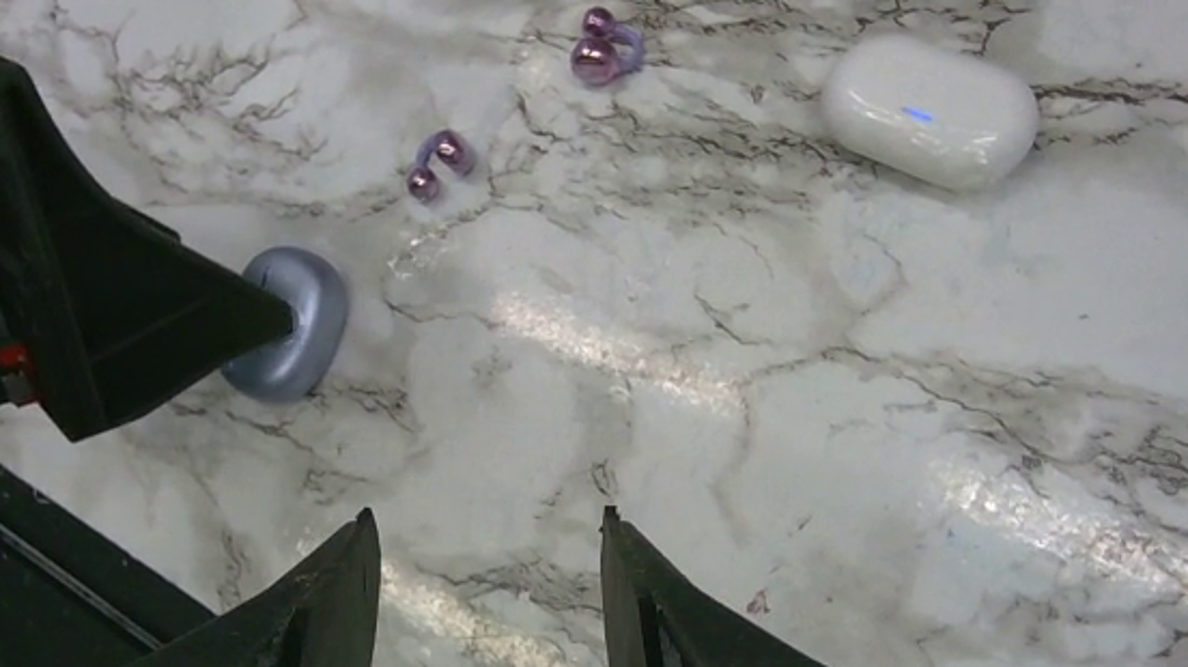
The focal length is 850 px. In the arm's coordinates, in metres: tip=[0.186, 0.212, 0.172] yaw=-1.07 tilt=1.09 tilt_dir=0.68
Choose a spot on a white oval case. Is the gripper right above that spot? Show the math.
White oval case: at (926, 110)
Going straight down, the gripper lands at: (653, 570)
Error right in the image ~ 0.099 m
Error up in the image ~ 0.140 m
Image right, in the arm's axes = (cos(yaw), sin(yaw)) = (cos(-1.07), sin(-1.07)) = (0.480, -0.877)
Image up, in the arm's axes = (-sin(yaw), cos(yaw)) = (0.877, 0.480)
Move = error right * image right + error up * image up = 0.099 * (0.480, -0.877) + 0.140 * (0.877, 0.480) = (0.170, -0.020) m
Target = tip + move = (0.186, 0.212) + (0.170, -0.020) = (0.356, 0.192) m
Length of the move = sqrt(0.170**2 + (-0.020)**2) = 0.171 m
Lined up (within 0.02 m)? 0.171 >= 0.02, so no
